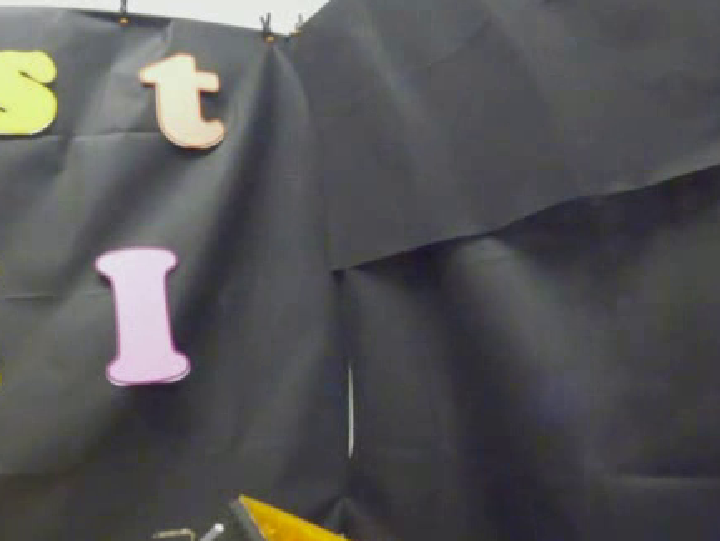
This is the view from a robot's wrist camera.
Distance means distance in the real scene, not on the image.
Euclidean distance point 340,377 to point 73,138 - 84.2 cm.
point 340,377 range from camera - 115.9 cm.
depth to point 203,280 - 106.3 cm.
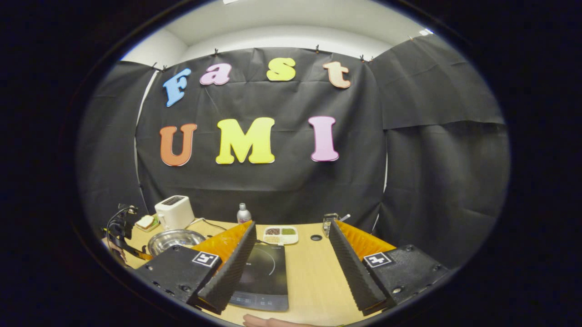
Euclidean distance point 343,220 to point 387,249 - 54.1 cm.
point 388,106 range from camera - 74.2 cm.
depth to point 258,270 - 32.2 cm.
